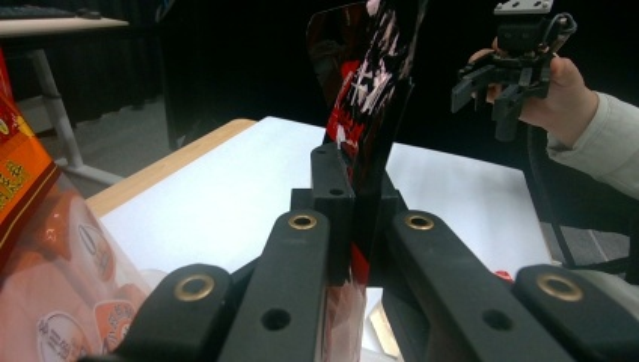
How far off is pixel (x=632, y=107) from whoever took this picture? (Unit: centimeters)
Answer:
~40.5 centimeters.
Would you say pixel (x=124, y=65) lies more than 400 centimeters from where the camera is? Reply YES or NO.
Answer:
NO.
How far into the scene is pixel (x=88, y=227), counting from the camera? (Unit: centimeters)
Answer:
~18.4 centimeters.
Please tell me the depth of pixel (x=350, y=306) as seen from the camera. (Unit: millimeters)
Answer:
~93 millimeters.
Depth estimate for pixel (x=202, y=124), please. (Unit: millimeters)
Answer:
~1572 millimeters.
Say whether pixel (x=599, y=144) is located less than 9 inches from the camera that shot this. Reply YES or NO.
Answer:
NO.
